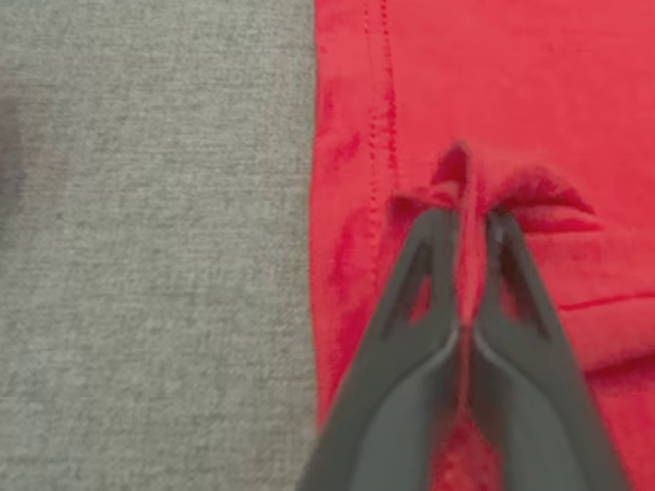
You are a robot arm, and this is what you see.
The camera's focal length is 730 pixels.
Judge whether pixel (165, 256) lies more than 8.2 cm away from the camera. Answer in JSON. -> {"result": true}
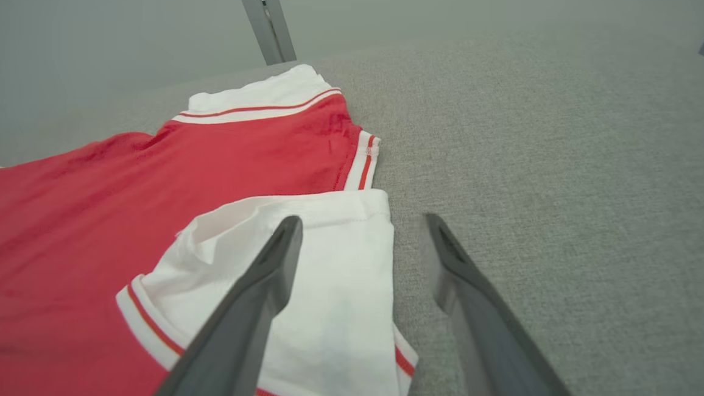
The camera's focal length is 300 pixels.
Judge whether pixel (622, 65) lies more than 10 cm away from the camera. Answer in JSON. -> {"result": true}
